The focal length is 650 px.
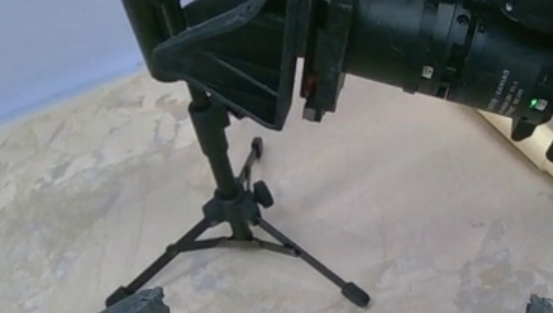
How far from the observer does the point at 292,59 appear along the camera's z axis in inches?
12.24

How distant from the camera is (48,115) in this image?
689mm

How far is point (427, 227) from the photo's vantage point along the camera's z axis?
52.2cm

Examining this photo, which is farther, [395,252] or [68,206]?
[68,206]

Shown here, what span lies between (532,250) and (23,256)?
419 mm

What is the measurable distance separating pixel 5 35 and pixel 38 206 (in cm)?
18.1

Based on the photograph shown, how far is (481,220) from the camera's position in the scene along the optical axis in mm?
518

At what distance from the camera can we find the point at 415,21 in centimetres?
29.6

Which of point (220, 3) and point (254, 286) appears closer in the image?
point (220, 3)

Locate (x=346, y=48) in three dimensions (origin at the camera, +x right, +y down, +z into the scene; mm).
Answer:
(34, -50, 305)

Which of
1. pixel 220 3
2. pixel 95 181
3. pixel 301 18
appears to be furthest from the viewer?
pixel 95 181

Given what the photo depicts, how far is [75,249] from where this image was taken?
564 millimetres

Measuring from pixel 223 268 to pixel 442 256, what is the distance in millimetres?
176

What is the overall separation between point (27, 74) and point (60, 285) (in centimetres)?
25.9

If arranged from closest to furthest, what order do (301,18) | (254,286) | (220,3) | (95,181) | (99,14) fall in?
(301,18), (220,3), (254,286), (95,181), (99,14)

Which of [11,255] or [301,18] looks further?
[11,255]

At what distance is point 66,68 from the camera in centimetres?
71.9

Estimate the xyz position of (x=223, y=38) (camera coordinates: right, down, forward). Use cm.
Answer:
(-2.4, -5.7, 32.8)

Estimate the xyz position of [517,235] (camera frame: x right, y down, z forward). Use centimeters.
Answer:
(19.7, 6.4, 50.2)

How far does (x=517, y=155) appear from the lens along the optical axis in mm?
559

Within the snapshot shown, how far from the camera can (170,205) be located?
1.910 feet

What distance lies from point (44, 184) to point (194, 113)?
258mm

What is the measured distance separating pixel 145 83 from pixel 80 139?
0.09m
